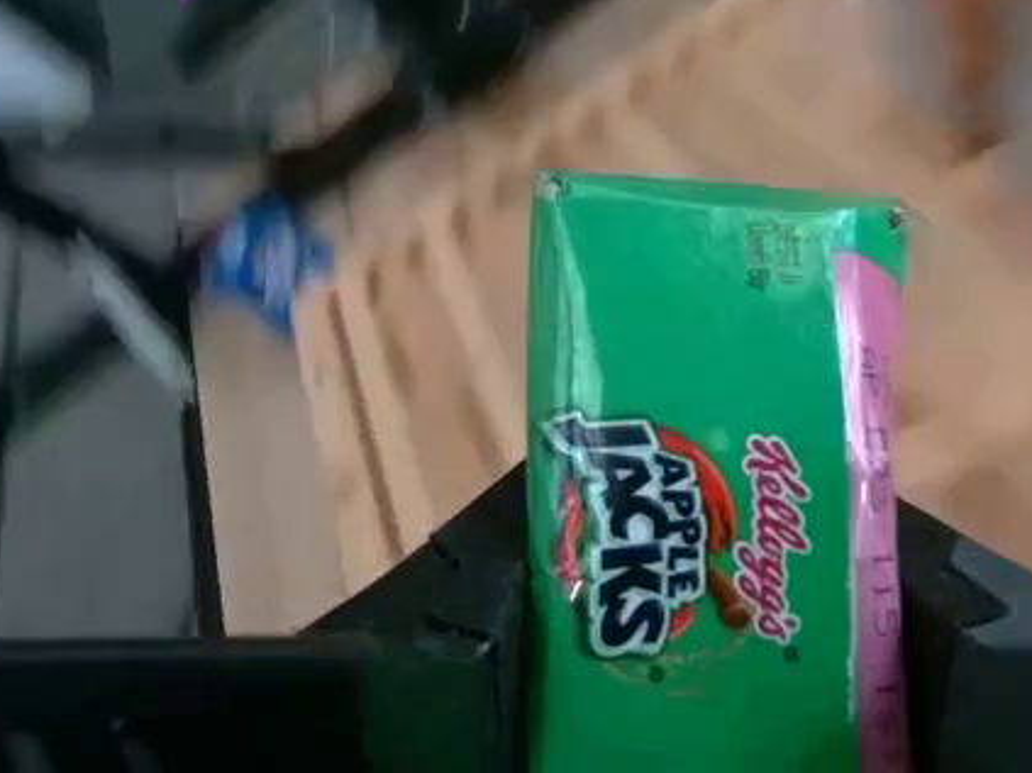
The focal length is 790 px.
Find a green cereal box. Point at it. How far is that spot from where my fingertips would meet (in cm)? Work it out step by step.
Where the fingertips would meet: at (679, 468), depth ≈ 10.9 cm
Green cereal box: at (716, 288), depth ≈ 7.1 cm
Ahead = object depth − fingertip depth = 7.1 − 10.9 = -3.8 cm
Right of the fingertips ≈ 0.0 cm
Down from the fingertips ≈ -2.3 cm
Distance = √(ahead² + right² + down²) = √((-3.8)² + 0.0² + (-2.3)²) = 4.4 cm
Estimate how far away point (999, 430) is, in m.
0.24
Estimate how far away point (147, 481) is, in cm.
66.3
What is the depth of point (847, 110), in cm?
31.5
